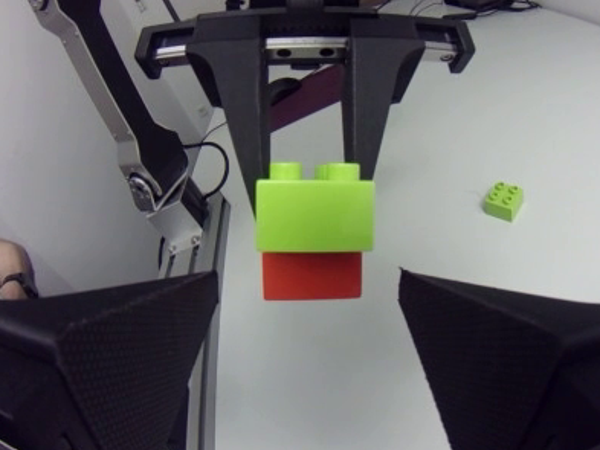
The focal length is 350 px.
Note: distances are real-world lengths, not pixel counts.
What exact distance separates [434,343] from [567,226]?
0.896 ft

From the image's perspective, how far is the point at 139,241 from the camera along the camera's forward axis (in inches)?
70.87

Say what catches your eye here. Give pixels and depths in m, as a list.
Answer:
- red brick [310,275]: 0.106 m

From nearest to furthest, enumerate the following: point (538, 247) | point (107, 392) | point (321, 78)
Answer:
point (107, 392), point (538, 247), point (321, 78)

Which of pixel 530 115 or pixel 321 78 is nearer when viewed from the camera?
pixel 530 115

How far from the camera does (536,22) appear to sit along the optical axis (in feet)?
1.898

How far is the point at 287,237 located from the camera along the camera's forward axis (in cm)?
9.1

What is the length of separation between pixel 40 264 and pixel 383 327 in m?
1.388

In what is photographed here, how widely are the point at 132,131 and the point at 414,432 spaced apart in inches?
15.87

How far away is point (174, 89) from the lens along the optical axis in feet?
8.887

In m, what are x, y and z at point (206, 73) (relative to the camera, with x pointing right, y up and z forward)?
(-0.041, 0.064, 0.135)

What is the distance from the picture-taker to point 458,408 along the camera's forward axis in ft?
0.238

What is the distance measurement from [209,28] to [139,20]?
2991mm

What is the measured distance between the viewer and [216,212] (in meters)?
0.485

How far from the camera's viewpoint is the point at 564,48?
0.458 m

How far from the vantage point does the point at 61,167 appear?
1354 mm

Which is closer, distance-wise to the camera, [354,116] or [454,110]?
[354,116]

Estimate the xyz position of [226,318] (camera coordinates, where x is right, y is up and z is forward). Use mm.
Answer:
(-82, -105, 376)
